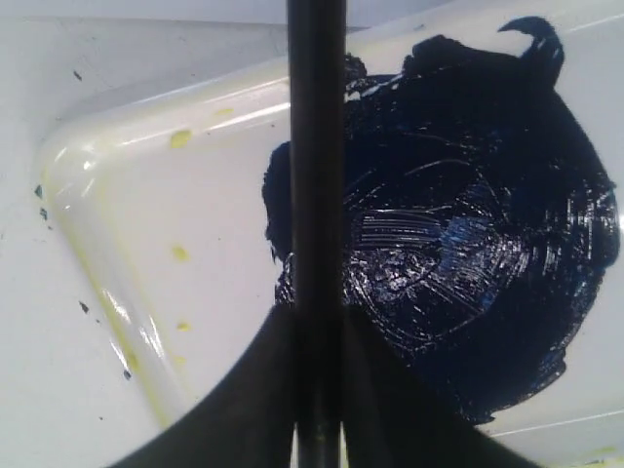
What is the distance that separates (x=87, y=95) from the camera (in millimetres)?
176

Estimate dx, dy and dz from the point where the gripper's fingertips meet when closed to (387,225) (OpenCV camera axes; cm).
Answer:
(2.7, -2.7, 6.3)

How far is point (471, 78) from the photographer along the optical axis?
163 millimetres

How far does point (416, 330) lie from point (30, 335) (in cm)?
16.8

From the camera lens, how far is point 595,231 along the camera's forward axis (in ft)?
0.59

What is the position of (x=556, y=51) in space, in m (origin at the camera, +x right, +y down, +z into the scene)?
(0.080, -0.053, 0.159)

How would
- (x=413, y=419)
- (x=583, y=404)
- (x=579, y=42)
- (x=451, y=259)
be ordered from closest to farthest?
(x=413, y=419) → (x=579, y=42) → (x=451, y=259) → (x=583, y=404)

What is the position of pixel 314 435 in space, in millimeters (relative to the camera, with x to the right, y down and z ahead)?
(1, 48, 105)

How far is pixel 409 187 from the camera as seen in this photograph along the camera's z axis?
0.18 m

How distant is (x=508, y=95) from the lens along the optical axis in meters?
0.16

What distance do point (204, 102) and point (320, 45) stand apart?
3.69 inches

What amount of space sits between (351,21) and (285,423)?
12.6 centimetres

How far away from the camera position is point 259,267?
19.2 cm

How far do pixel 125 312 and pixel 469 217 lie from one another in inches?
5.65

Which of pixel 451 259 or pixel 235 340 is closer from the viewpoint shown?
pixel 451 259

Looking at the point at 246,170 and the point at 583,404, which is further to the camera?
the point at 583,404

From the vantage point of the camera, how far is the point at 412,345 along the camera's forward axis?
7.87 inches

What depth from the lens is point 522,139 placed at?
169 mm

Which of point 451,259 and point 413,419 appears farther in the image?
point 451,259

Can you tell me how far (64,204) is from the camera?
7.23 inches

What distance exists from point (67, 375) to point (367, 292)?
143 mm

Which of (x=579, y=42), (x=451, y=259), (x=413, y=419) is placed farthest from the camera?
(x=451, y=259)

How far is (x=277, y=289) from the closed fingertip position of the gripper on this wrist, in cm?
7.7

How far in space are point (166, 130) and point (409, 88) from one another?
0.288ft

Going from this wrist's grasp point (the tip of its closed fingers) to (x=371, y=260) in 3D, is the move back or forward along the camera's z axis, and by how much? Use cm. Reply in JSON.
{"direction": "forward", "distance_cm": 6.8}

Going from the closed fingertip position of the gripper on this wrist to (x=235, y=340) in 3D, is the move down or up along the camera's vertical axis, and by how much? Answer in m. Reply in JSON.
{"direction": "down", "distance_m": 0.023}

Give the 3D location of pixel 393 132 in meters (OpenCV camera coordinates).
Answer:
(0.029, -0.028, 0.171)
